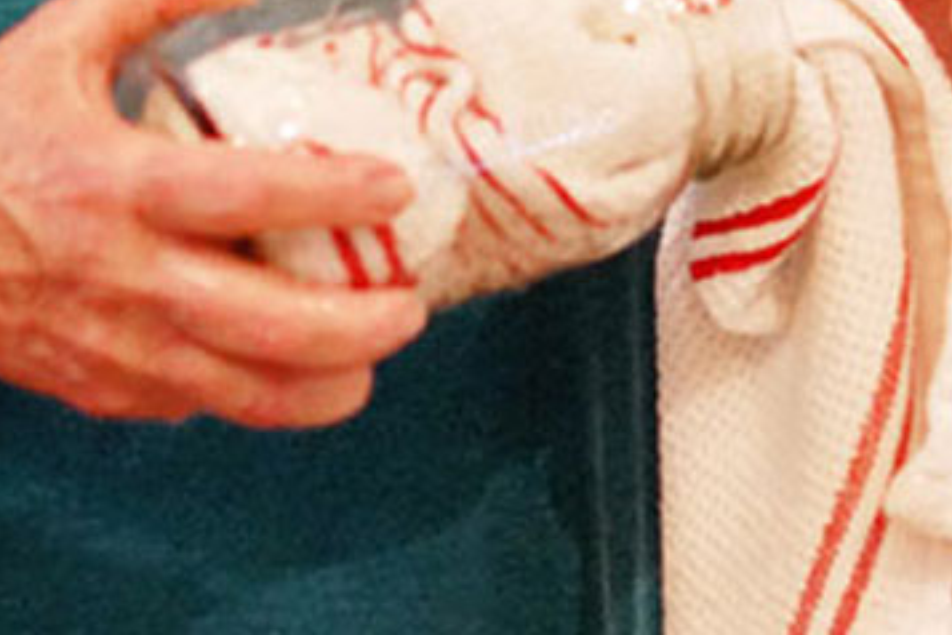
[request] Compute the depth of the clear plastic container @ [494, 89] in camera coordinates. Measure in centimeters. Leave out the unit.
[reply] 77.4
